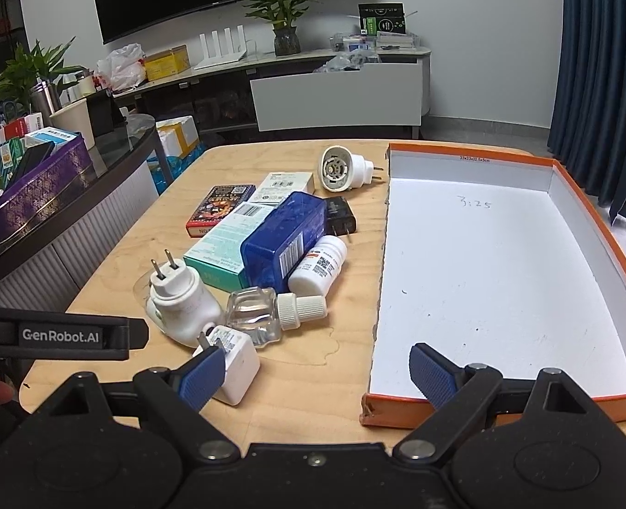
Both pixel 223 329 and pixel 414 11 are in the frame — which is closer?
pixel 223 329

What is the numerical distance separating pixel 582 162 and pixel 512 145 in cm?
44.6

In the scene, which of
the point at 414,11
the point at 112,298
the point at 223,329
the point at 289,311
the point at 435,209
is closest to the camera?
the point at 223,329

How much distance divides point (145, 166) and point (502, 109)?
164.9 cm

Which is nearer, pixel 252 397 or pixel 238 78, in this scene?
pixel 252 397

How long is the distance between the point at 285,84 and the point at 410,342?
1.106 meters

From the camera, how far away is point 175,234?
396 mm

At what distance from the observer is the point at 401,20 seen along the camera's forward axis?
119.0 cm

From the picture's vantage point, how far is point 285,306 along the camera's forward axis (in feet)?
0.819

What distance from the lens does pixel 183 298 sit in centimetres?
23.0

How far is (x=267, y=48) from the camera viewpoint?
142.4 cm

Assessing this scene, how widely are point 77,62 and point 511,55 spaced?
2392 mm

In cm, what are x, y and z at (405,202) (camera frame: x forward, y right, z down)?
(38.8, 10.8, -6.1)

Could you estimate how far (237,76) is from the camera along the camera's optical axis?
126.1 cm

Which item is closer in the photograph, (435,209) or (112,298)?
(112,298)

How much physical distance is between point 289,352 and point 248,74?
1.265 meters

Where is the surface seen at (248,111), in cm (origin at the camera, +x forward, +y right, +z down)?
(137.3, -28.0, -61.5)

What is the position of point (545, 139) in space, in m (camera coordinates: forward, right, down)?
(1.480, 1.261, -0.637)

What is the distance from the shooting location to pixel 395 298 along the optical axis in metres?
0.278

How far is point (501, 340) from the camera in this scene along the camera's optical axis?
0.228 m

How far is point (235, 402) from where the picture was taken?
21.3 cm

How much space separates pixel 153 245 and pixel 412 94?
1037mm

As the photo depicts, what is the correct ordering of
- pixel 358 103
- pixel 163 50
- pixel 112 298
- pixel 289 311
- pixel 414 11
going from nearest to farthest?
pixel 289 311, pixel 112 298, pixel 358 103, pixel 414 11, pixel 163 50
